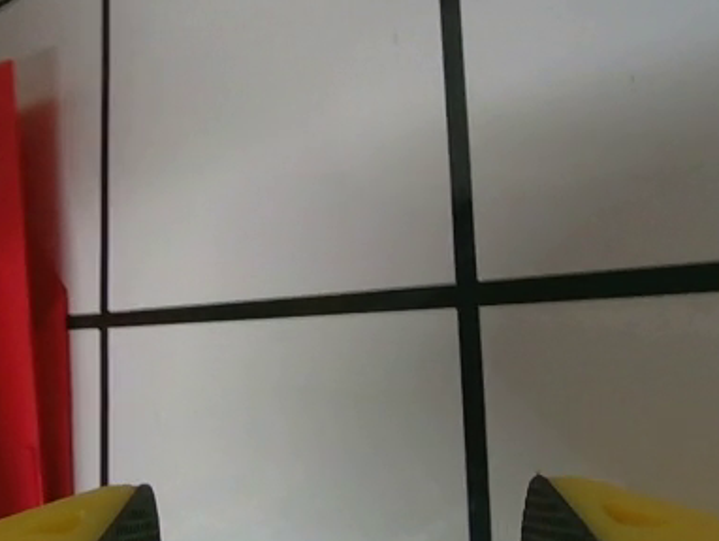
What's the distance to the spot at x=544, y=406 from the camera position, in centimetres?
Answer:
The spot at x=544, y=406 sits about 11.1 cm away.
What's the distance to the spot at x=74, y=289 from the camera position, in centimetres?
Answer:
The spot at x=74, y=289 sits about 18.8 cm away.
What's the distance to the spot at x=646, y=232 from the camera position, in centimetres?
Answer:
The spot at x=646, y=232 sits about 10.3 cm away.
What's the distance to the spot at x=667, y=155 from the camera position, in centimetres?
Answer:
The spot at x=667, y=155 sits about 10.2 cm away.
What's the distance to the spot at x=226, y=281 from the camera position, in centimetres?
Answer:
The spot at x=226, y=281 sits about 15.3 cm away.
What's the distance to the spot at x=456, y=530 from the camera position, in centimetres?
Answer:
The spot at x=456, y=530 sits about 11.9 cm away.
